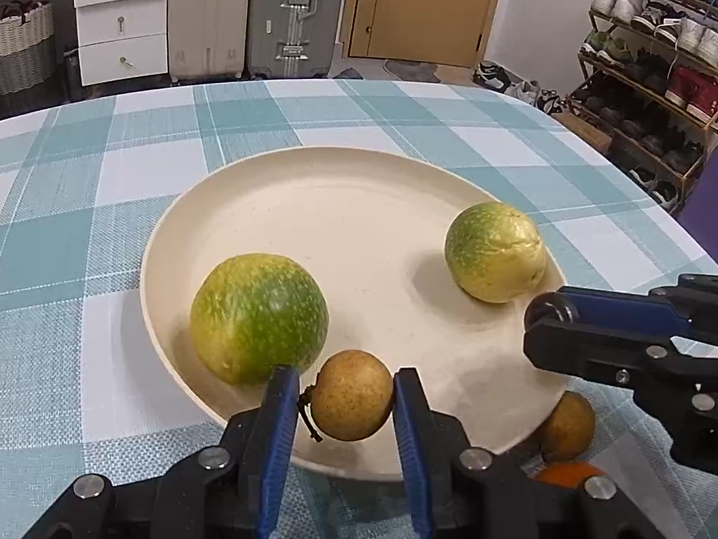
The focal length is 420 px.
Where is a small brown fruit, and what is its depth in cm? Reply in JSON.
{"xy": [353, 397], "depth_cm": 11.7}
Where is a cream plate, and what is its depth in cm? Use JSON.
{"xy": [357, 197], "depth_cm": 29.2}
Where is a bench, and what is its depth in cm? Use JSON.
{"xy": [17, 224], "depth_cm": 23.7}
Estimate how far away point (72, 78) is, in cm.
160.4
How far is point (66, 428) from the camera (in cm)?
15.0
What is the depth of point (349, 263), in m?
0.250
